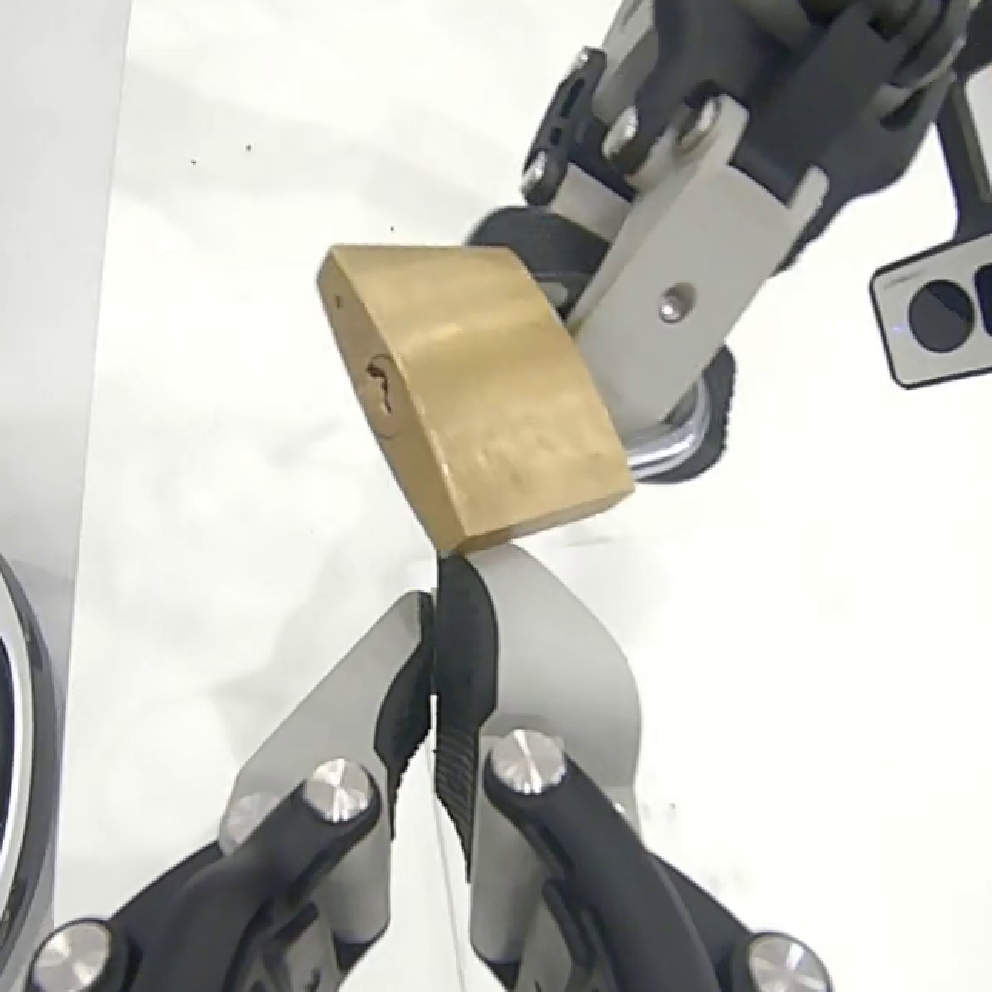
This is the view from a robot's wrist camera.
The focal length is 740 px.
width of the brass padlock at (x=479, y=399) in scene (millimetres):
33
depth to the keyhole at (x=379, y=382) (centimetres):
11.1
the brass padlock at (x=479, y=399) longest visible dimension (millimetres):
47
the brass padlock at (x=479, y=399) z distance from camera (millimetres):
107
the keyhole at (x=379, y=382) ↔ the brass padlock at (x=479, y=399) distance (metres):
0.016
